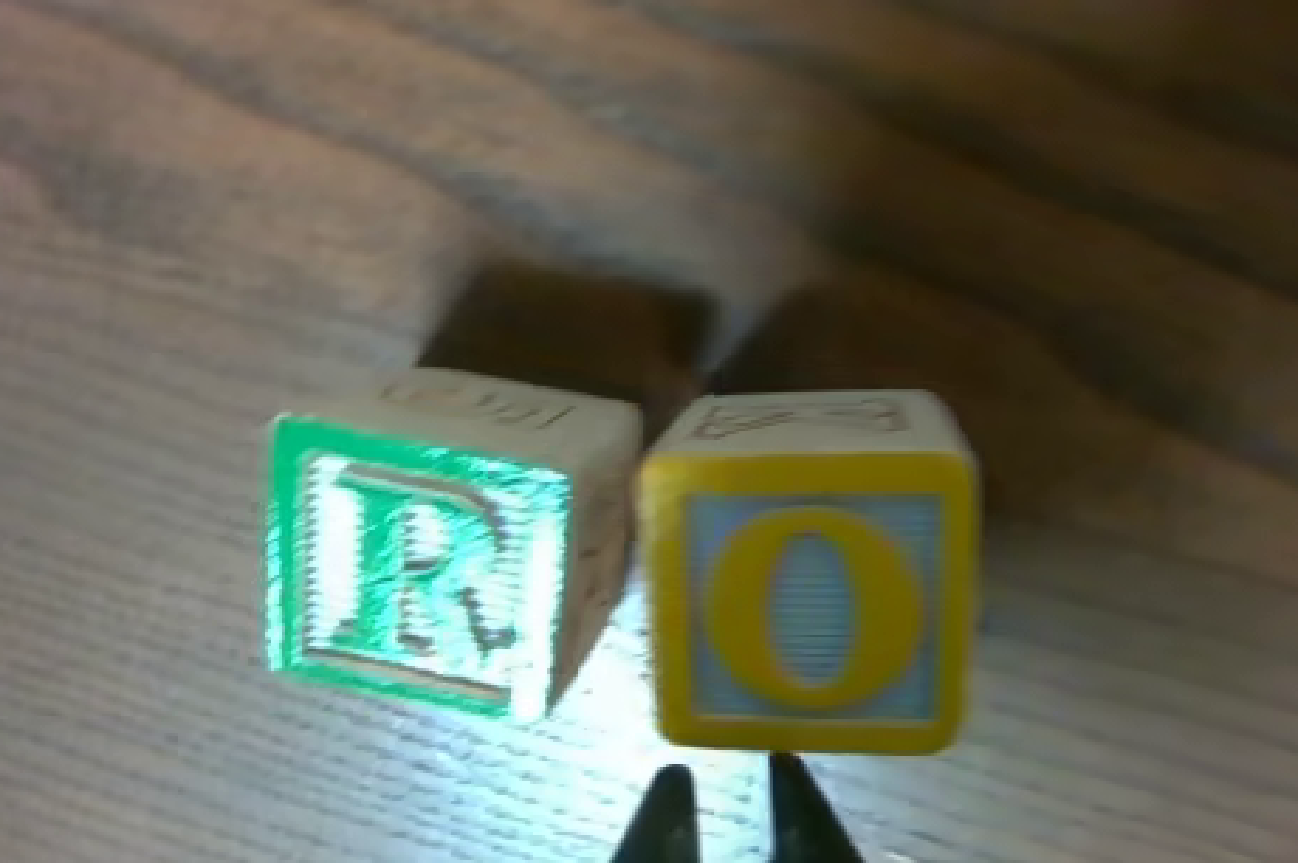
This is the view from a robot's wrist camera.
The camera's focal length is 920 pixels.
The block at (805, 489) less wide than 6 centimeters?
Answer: yep
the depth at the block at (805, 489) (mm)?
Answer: 81
